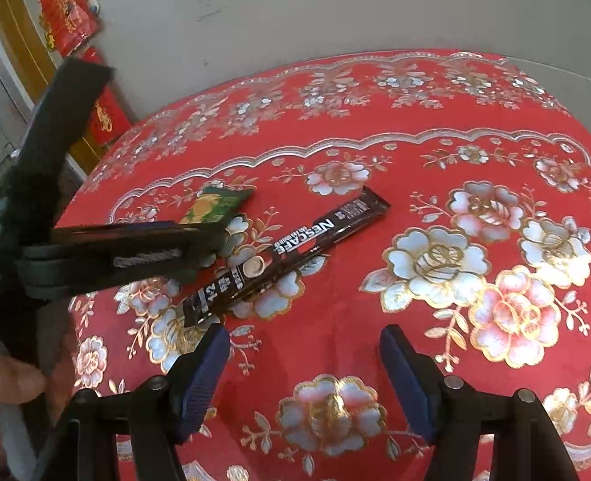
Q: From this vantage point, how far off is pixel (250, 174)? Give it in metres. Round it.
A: Around 0.24 metres.
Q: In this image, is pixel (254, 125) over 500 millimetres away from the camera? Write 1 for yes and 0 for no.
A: 0
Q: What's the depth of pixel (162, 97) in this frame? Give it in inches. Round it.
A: Around 20 inches.
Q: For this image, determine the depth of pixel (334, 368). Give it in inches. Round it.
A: Around 5 inches.
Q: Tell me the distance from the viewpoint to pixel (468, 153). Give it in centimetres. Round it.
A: Around 19 centimetres.
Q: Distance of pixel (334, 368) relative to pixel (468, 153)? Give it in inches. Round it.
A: Around 8 inches.
